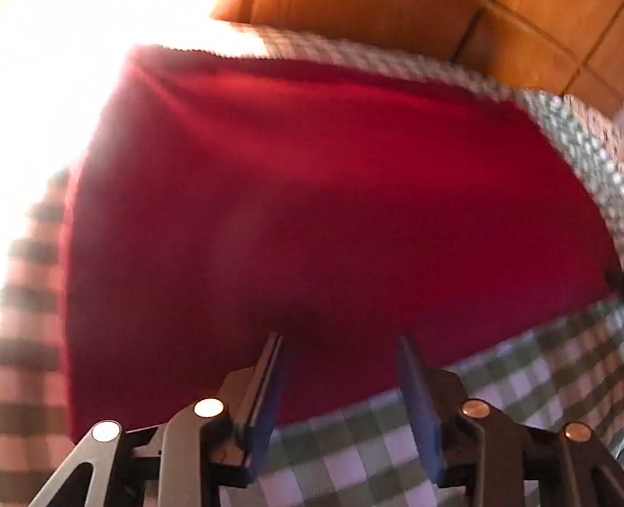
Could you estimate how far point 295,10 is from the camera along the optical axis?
44.9 cm

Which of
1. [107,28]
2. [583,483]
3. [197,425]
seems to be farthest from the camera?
[107,28]

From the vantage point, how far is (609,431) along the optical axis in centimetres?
22.2

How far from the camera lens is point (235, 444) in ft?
0.24

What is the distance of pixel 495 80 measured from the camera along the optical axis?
577 mm

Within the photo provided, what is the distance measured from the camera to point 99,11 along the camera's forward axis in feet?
1.19

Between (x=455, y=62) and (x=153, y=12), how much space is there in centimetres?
51.9

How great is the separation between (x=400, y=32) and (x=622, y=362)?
57.1 centimetres

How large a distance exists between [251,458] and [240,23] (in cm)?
56.1

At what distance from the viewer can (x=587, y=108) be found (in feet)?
2.11

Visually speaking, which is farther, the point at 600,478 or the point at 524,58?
the point at 524,58

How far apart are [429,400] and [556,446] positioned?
1.42 inches

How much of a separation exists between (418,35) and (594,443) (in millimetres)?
614

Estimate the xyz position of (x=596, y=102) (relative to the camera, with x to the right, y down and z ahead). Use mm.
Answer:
(757, -415, 659)

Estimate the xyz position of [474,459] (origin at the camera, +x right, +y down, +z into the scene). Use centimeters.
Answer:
(3.5, 4.6, 6.3)

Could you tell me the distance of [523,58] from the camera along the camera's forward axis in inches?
21.16

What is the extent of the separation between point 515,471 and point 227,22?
1.924ft

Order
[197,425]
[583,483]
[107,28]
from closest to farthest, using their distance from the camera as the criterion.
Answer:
[583,483]
[197,425]
[107,28]

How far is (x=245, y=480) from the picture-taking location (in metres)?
0.07

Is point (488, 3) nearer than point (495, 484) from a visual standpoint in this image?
No

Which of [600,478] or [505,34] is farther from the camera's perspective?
[505,34]

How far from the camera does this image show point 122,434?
0.07 m

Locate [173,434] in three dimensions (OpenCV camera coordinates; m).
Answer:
(-0.032, 0.041, 0.069)
